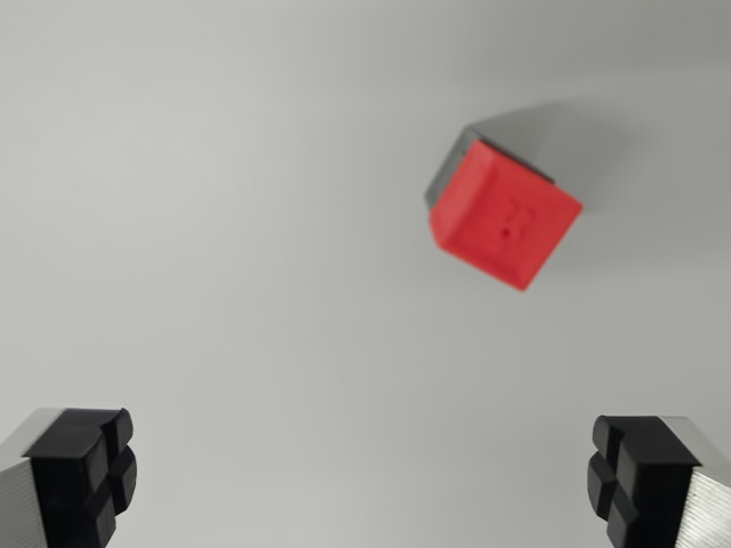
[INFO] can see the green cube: 0
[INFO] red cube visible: 1
